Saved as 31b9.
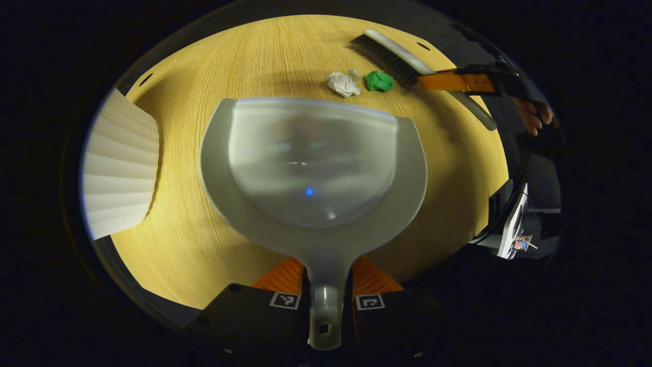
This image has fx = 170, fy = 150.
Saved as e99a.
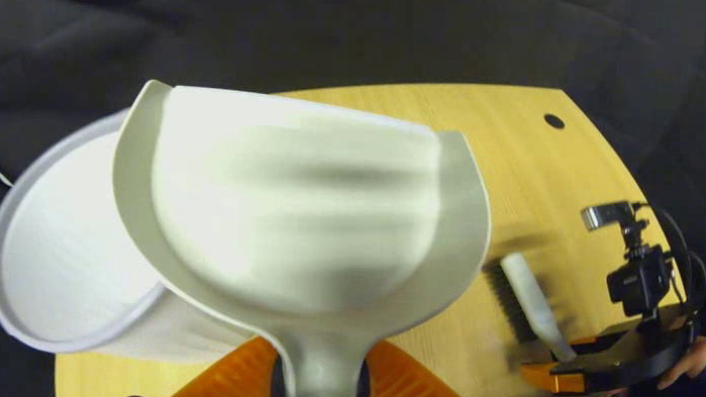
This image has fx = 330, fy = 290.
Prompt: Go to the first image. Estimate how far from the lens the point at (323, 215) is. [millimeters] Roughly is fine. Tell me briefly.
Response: 159 mm.

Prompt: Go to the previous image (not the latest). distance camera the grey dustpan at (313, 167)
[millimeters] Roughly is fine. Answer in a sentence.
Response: The camera is 167 mm from the grey dustpan at (313, 167).

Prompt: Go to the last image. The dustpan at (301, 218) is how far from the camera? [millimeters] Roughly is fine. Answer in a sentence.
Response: It's about 161 mm away.

